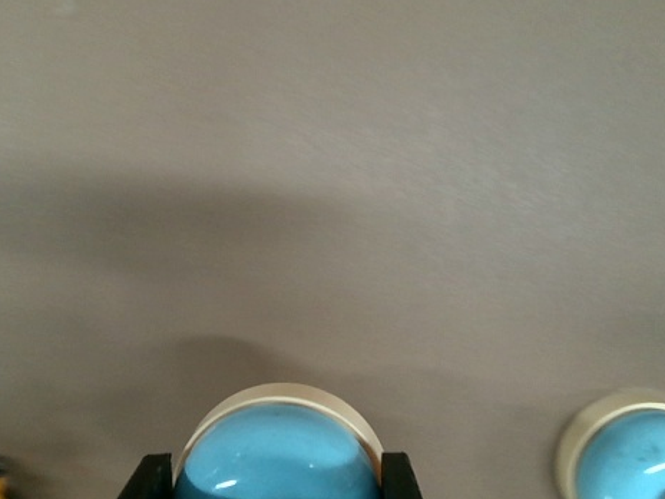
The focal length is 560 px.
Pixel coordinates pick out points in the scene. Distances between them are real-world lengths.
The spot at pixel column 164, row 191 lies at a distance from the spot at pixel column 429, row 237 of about 4.2 inches.
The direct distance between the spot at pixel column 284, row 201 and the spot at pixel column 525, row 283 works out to 4.1 inches.
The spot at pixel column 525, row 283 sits 9.0 inches from the camera.
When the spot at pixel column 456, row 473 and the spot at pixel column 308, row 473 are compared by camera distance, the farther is the spot at pixel column 456, row 473.
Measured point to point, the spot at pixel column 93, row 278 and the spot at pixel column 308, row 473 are 5.4 inches apart.
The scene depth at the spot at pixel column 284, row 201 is 8.7 inches.
